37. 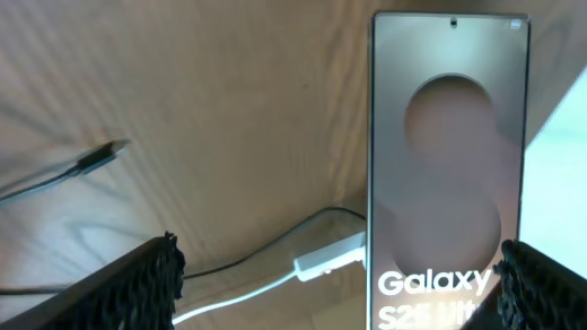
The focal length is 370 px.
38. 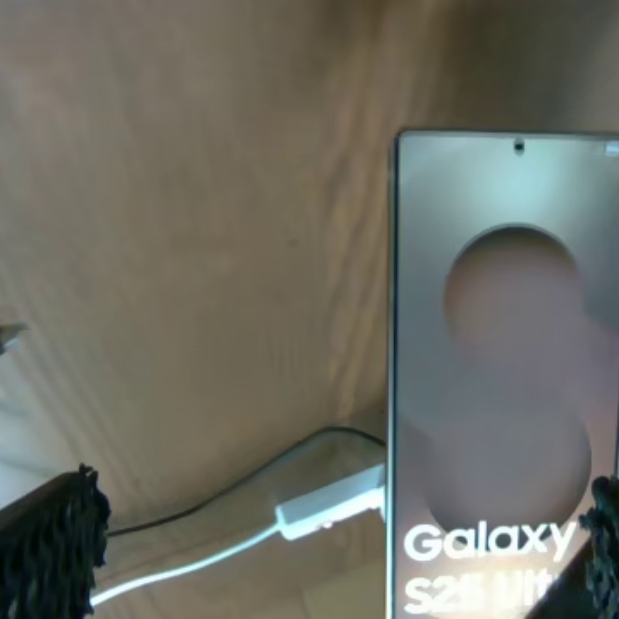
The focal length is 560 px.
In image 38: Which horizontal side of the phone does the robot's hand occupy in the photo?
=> left
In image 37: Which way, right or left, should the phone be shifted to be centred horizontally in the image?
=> left
